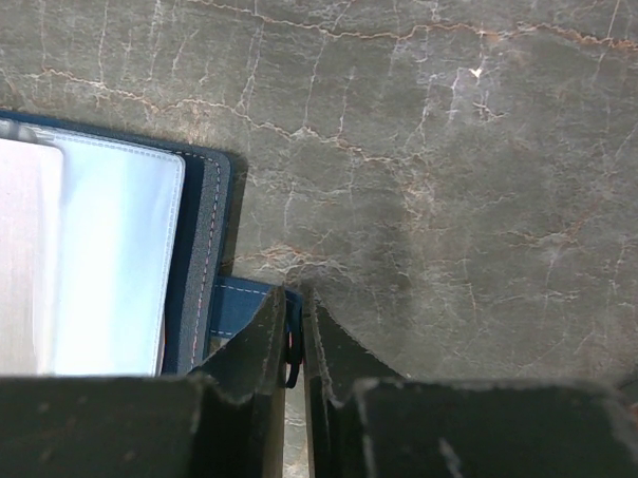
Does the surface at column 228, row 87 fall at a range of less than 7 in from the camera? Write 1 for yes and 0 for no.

1

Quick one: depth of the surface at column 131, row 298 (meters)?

0.143 m

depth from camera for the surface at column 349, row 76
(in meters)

0.141 m

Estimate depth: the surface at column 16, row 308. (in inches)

5.9 in

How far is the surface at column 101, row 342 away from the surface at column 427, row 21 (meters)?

0.144 m

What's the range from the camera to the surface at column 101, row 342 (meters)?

0.148 m

